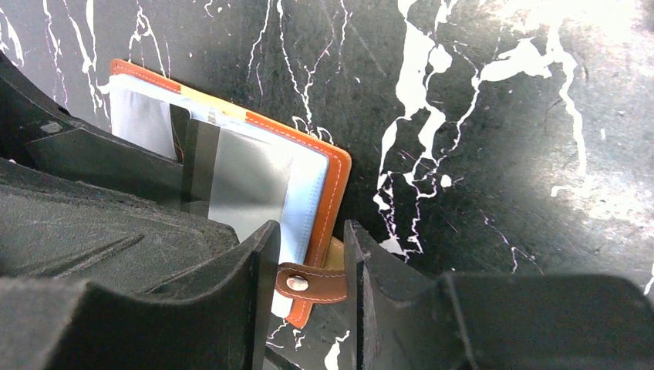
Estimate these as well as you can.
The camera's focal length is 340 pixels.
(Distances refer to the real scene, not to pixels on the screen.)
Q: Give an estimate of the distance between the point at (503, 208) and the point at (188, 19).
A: about 0.162 m
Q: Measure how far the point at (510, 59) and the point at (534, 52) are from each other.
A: about 0.006 m
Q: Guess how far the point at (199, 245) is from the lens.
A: about 0.122 m
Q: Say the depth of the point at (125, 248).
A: about 0.112 m
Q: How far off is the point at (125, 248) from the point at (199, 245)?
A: about 0.024 m
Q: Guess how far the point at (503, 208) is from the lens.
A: about 0.119 m
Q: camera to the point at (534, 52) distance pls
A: about 0.100 m
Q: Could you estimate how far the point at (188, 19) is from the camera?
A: about 0.160 m
